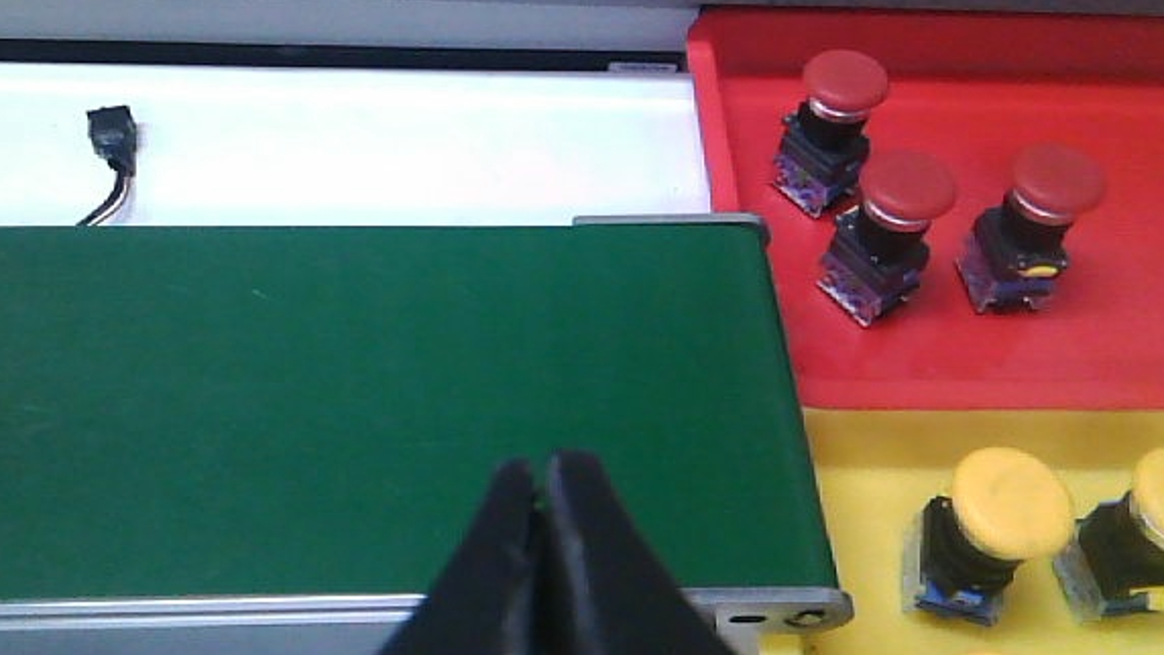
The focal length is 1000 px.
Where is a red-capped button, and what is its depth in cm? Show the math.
Pixel: (845, 82)
Edge pixels: (804, 82), (888, 82)
Span in the image = 888 - 804 = 84 px
Physical span ≈ 3.6 cm
Distance = focal length · physical span / span in the image = 1000 · 3.6 / 84 = 42.9 cm
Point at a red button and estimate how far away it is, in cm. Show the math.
Pixel: (908, 188)
Edge pixels: (861, 190), (955, 190)
Span in the image = 955 - 861 = 94 px
Physical span ≈ 3.6 cm
Distance = focal length · physical span / span in the image = 1000 · 3.6 / 94 = 38.3 cm
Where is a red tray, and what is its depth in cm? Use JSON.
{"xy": [985, 82], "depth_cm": 55.4}
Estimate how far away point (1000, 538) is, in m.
0.314
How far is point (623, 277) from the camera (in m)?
0.383
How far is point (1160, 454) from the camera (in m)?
0.332
